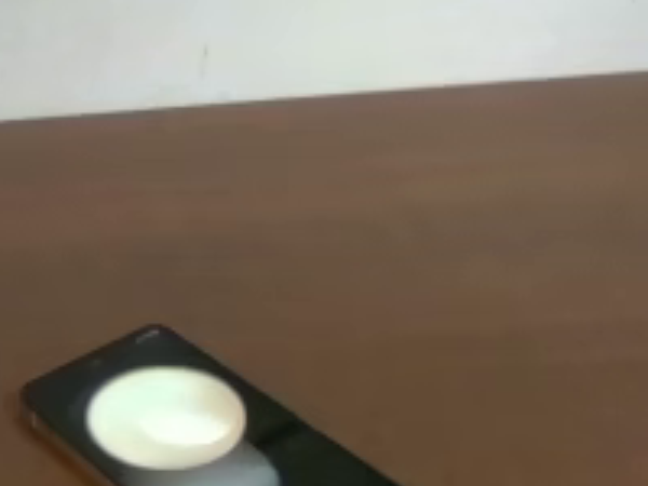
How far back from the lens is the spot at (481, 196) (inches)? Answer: Its depth is about 21.5 in.
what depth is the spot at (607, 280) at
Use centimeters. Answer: Roughly 48.0 cm.
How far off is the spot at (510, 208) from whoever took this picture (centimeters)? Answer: 53.3 cm, roughly.
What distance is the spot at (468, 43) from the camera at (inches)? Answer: 26.2 in from the camera.
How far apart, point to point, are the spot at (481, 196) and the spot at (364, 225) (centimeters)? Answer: It's about 6.9 cm.
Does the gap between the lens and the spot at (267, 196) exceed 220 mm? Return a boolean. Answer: true
